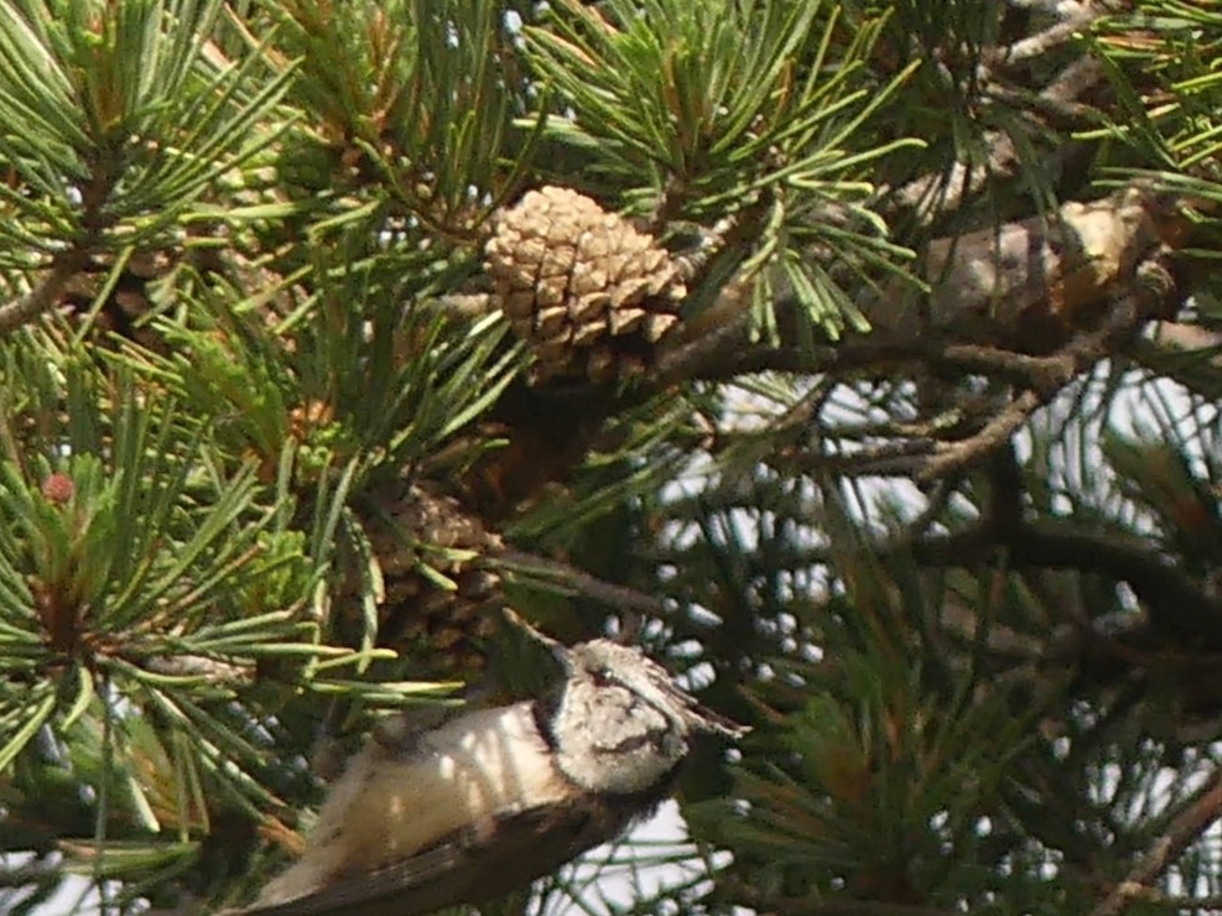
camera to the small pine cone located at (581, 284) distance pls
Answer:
593 millimeters.
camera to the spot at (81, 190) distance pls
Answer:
559 millimeters.
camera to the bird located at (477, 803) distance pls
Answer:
735 millimeters.
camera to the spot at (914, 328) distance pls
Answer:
690 millimeters.
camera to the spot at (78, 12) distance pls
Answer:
546 millimeters.
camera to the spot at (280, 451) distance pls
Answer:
584 millimeters.
